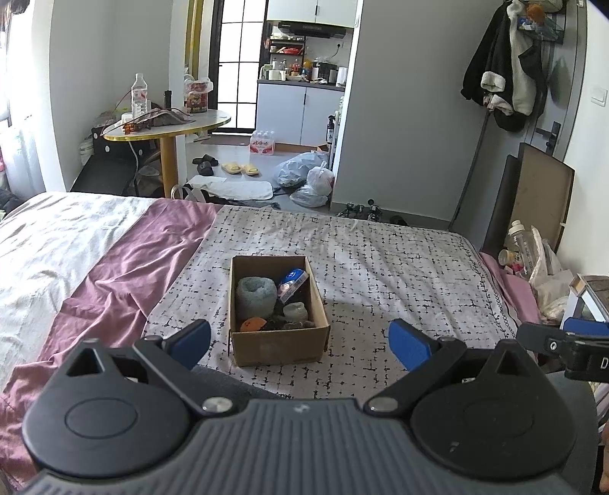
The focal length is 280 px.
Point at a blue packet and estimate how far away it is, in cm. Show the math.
Pixel: (291, 281)
Edges: (278, 298), (302, 270)
Apparent size = sqrt((302 - 278)**2 + (298 - 270)**2) = 37 px
Real size ~ 7.0 cm
Depth = focal length * real size / apparent size = 280 * 7.0 / 37 = 53.0 cm
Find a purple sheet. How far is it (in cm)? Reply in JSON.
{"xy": [114, 266], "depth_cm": 61.8}
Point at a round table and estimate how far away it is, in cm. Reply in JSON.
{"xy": [167, 130], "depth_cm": 82.1}
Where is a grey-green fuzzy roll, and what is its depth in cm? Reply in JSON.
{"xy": [255, 295], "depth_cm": 49.1}
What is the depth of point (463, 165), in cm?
159.2
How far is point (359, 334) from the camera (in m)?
0.531
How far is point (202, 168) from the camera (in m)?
2.164
